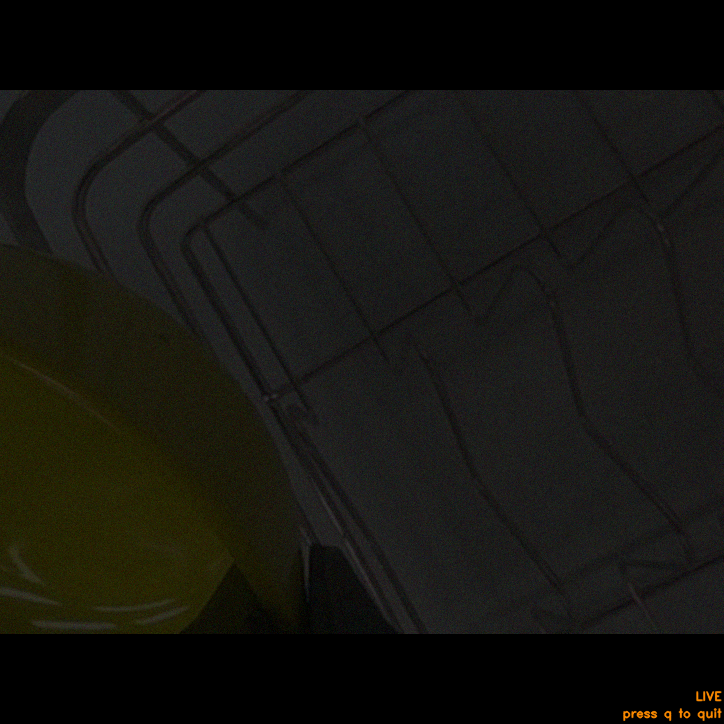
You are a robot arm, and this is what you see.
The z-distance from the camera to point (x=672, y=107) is 0.31 meters.
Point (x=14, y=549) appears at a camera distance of 0.17 meters.
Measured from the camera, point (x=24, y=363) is 0.10 meters away.
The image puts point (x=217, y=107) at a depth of 0.33 meters.
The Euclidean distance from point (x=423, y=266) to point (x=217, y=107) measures 0.10 meters.
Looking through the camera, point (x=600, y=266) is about 0.31 meters away.
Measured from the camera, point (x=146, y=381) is 0.11 meters away.
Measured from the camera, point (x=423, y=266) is 0.32 meters away.
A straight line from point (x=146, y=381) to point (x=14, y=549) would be 0.08 meters long.
